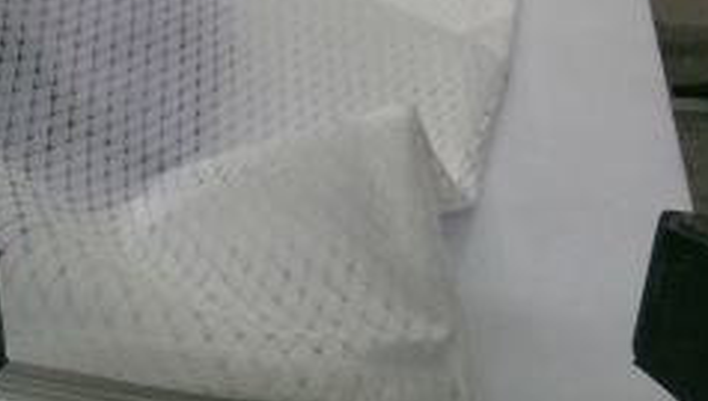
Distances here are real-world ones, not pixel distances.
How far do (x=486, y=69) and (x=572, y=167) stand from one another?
0.207ft

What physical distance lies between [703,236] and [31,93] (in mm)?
201

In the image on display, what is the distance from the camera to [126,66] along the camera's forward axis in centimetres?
23.5

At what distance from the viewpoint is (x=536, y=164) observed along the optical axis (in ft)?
0.773

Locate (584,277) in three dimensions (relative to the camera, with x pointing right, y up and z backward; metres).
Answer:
(0.067, -0.023, -0.199)

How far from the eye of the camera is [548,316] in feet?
0.624

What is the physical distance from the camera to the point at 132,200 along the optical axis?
0.220 meters

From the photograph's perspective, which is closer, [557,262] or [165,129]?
[557,262]

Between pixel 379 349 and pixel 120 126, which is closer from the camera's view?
pixel 379 349

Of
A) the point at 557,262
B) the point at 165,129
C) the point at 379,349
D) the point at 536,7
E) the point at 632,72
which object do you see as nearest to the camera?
the point at 379,349

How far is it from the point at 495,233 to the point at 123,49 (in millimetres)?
149

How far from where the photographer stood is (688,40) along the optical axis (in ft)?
5.029

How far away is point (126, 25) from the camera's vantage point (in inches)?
9.37

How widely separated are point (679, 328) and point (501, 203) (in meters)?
0.133

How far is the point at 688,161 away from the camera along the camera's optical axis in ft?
4.084

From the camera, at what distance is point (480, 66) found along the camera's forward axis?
0.904ft

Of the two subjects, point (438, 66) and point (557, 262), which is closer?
point (557, 262)

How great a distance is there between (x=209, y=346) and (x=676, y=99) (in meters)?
1.410

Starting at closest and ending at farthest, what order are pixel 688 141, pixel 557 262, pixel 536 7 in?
1. pixel 557 262
2. pixel 536 7
3. pixel 688 141

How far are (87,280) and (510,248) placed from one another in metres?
0.127

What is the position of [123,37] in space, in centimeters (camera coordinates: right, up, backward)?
(-8.7, 6.2, -23.6)

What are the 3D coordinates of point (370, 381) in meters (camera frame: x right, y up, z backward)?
(0.004, -0.045, -0.161)

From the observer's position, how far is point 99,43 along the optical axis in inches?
9.03
